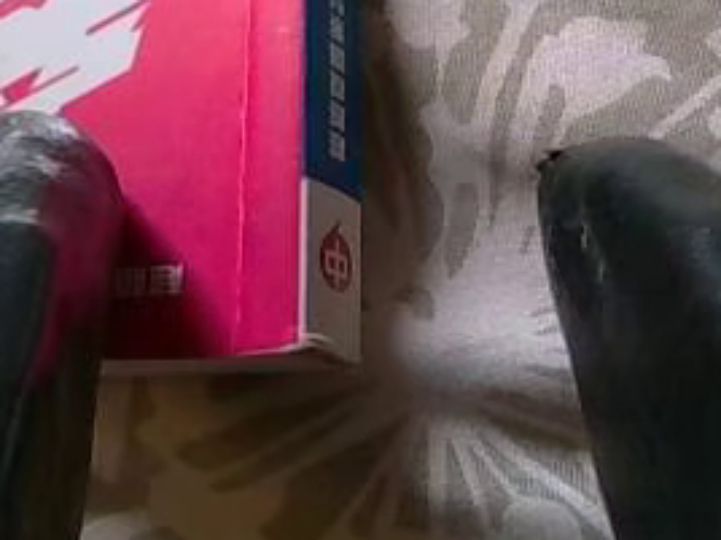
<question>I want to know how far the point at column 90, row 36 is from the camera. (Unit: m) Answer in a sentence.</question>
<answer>The point at column 90, row 36 appears at a camera distance of 0.110 meters.</answer>
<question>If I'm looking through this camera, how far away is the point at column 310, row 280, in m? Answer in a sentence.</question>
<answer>The z-distance from the camera to the point at column 310, row 280 is 0.099 meters.</answer>
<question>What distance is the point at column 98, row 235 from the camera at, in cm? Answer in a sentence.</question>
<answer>The range from the camera to the point at column 98, row 235 is 9.5 centimeters.</answer>
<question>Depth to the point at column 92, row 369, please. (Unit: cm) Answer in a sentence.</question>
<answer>The camera sees the point at column 92, row 369 at a depth of 9.3 centimeters.</answer>
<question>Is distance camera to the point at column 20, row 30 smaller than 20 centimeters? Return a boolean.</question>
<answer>true</answer>
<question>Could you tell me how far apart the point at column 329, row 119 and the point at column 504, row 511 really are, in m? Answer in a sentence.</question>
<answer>From the point at column 329, row 119 to the point at column 504, row 511 it is 0.043 meters.</answer>
